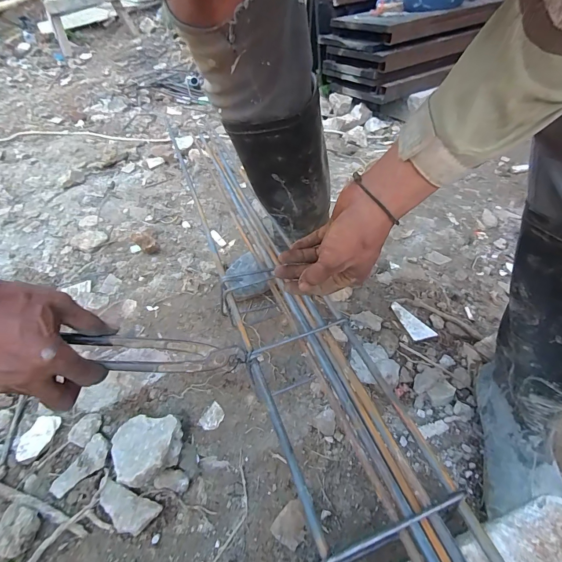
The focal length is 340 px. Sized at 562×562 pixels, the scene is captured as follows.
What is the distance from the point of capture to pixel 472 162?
259 millimetres

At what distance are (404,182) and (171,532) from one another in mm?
532

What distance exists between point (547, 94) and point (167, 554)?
2.062 ft

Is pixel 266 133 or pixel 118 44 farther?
pixel 118 44

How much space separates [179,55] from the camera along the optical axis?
1.91 metres

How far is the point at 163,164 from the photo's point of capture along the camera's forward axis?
105.7cm

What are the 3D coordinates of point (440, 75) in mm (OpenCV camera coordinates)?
(608, -784, 1278)

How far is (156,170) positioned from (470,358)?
3.203 feet

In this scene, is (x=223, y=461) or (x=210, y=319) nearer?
(x=223, y=461)

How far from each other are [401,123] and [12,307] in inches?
55.64

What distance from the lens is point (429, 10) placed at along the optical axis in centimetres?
119.2

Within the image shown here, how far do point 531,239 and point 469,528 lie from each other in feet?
0.96

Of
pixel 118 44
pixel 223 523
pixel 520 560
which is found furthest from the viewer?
pixel 118 44

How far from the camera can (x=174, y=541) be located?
45.6 cm

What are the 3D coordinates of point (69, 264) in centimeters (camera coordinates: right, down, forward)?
(-49.4, -3.8, 78.3)

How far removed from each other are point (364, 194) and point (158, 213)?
0.74 meters

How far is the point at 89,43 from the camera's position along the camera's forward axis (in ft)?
7.06

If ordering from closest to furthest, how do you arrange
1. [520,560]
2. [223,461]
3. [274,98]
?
1. [520,560]
2. [274,98]
3. [223,461]

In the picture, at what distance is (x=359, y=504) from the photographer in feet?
1.55

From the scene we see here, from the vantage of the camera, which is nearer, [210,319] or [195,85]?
[210,319]

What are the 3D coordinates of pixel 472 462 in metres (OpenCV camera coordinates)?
(0.282, 0.268, 0.494)

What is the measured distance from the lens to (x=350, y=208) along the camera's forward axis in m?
0.32

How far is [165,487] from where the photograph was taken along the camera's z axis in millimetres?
491
